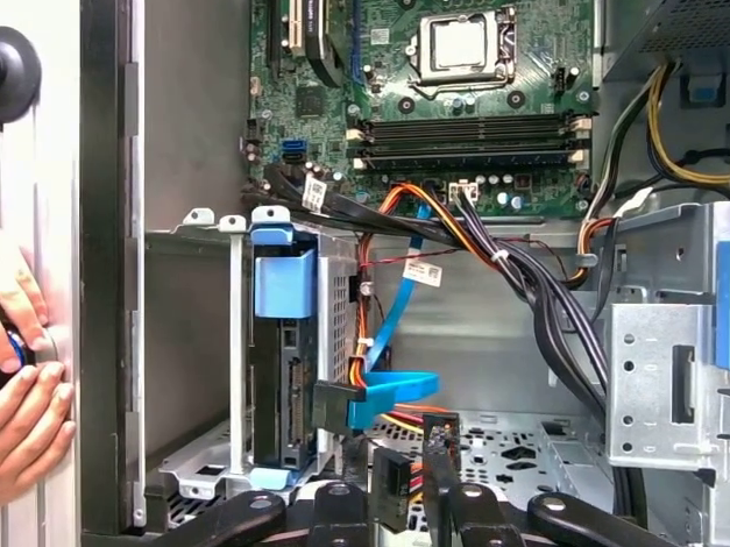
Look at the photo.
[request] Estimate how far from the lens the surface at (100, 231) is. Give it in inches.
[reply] 7.7 inches.
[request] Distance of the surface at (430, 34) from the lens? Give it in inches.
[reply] 12.6 inches.
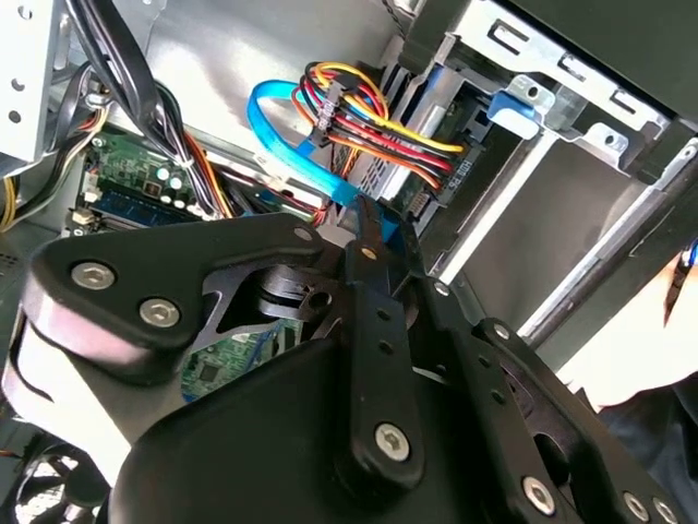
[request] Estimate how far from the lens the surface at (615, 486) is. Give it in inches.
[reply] 3.2 inches.
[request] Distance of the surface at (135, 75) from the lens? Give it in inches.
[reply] 6.4 inches.
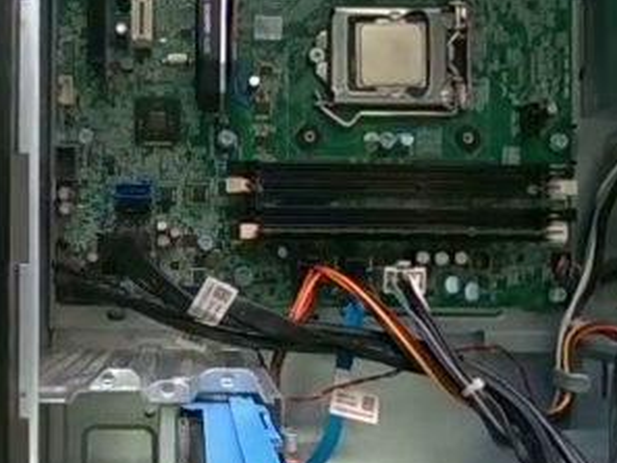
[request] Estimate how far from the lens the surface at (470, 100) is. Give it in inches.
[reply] 15.9 inches.
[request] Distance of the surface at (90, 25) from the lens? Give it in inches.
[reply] 14.8 inches.
